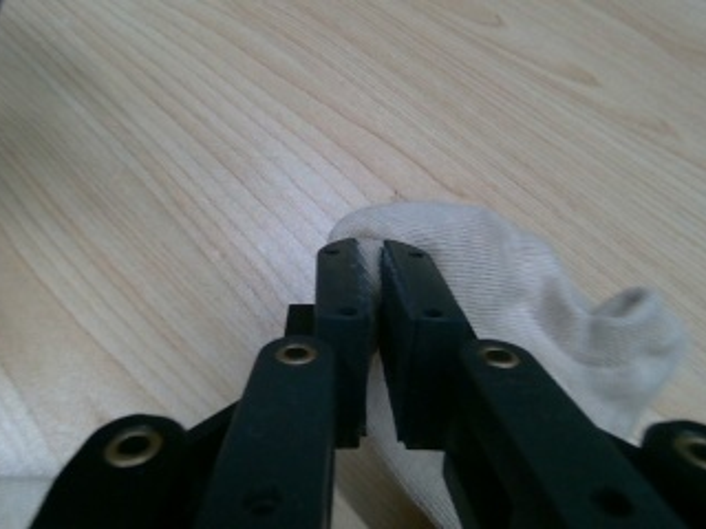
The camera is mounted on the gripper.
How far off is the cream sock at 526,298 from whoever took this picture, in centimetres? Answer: 11.3 centimetres
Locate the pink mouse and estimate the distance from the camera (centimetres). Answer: Not in frame
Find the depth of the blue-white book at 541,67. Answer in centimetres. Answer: Not in this picture
